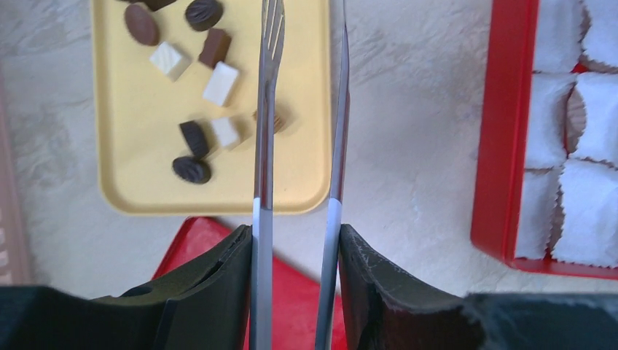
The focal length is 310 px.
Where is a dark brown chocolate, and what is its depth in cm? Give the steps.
Position in the image: (217, 41)
Endpoints: (208, 66), (222, 30)
Apparent span = sqrt((222 - 208)**2 + (66 - 30)**2) = 39 px
Real span ~ 3.4 cm
Distance = focal length * real span / apparent span = 310 * 3.4 / 39 = 27.0 cm
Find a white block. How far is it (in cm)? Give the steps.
Position in the image: (221, 82)
Endpoints: (212, 102), (229, 65)
Apparent span = sqrt((229 - 212)**2 + (102 - 65)**2) = 41 px
Real span ~ 3.6 cm
Distance = focal length * real span / apparent span = 310 * 3.6 / 41 = 27.2 cm
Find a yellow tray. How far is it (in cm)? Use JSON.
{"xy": [144, 103], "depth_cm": 30.0}
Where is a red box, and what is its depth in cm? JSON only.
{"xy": [514, 14], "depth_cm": 24.7}
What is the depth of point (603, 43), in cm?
26.2
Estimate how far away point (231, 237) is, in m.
0.119
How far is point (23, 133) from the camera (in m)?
0.310
